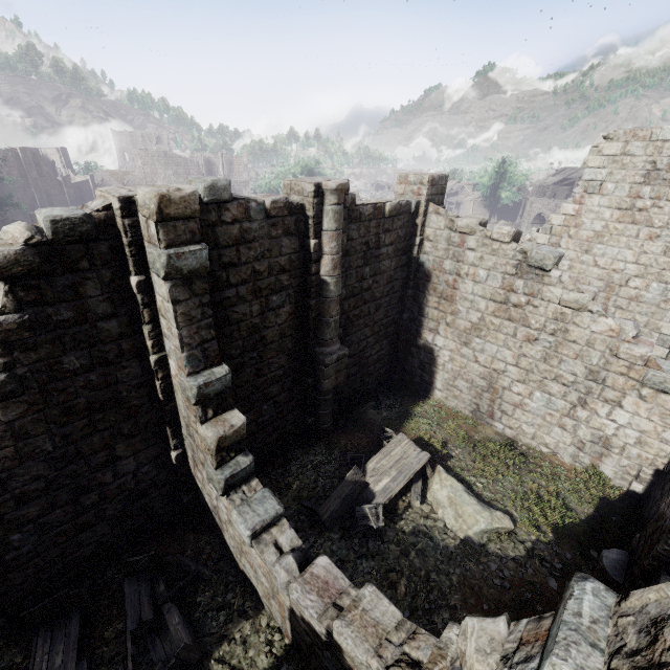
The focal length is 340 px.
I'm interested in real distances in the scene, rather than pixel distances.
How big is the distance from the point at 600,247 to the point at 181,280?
14.4 metres

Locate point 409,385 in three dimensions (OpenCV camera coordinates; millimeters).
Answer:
(3306, 2243, 14797)

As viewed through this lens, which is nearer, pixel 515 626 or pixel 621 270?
pixel 515 626

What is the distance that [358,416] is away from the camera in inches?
516

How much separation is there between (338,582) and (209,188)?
756 cm

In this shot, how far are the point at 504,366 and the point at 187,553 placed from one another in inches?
424

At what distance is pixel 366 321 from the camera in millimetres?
12195

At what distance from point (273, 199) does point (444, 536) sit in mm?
9348

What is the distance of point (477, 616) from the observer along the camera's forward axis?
133 inches

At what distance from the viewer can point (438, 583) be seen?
25.0 feet

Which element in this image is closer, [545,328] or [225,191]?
[225,191]

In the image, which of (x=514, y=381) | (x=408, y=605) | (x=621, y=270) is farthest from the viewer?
(x=621, y=270)

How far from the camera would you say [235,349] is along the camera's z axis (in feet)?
28.1

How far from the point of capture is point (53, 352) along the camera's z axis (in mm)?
5883

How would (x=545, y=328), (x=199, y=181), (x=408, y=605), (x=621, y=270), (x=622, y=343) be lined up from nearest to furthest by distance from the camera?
(x=199, y=181)
(x=408, y=605)
(x=622, y=343)
(x=545, y=328)
(x=621, y=270)

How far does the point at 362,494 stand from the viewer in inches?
377

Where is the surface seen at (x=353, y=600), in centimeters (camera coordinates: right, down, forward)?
(27, 389, 491)

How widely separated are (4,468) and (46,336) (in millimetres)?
2554

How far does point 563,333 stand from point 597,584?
883cm

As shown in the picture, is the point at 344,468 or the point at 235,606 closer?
the point at 235,606

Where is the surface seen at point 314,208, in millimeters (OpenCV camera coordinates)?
(-512, -3165, 8406)

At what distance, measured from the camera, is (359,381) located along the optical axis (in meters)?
13.3

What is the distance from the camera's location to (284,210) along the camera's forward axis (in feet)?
26.4
